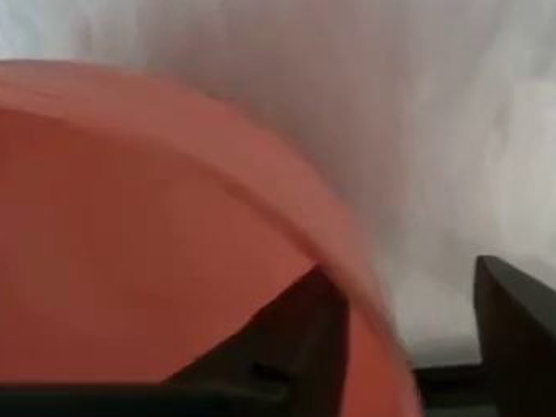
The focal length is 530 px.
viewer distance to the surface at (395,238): 0.156 meters
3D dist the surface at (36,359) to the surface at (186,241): 0.050 meters
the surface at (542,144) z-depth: 0.134 meters
